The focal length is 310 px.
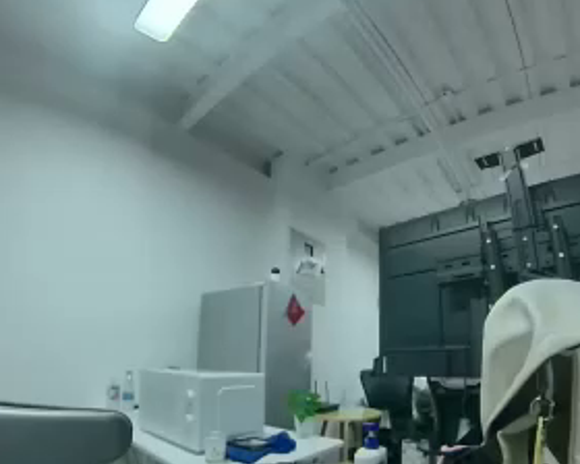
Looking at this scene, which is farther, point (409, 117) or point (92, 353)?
point (409, 117)

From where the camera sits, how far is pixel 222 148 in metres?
2.72

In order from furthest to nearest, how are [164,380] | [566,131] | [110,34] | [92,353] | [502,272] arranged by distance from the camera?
[566,131], [110,34], [92,353], [164,380], [502,272]

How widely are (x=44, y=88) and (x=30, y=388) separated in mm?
1825

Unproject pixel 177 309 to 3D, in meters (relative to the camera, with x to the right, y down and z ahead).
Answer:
(-0.768, 0.504, 2.007)

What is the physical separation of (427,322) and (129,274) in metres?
1.72

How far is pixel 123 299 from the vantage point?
1.78m

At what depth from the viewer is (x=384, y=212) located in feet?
12.82

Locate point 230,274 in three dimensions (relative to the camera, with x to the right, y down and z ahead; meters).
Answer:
(-0.461, 0.322, 2.405)

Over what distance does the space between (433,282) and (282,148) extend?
217.2cm

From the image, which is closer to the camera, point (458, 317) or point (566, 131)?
point (458, 317)

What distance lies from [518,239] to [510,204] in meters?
0.14

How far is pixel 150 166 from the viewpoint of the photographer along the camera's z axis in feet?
7.11

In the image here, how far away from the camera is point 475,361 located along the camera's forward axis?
3.108 feet

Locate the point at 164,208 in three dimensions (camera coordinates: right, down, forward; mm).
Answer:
(-876, -187, 2164)

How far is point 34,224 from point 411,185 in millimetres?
3361

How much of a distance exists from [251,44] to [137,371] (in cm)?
215.0

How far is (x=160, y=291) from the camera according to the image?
6.453 ft

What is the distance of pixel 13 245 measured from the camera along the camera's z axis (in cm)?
141.2

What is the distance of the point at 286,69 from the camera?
2.23 metres

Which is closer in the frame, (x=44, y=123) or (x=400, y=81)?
(x=44, y=123)

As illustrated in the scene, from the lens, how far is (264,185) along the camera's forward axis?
2956 mm

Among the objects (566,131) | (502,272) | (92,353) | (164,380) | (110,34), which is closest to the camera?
(502,272)
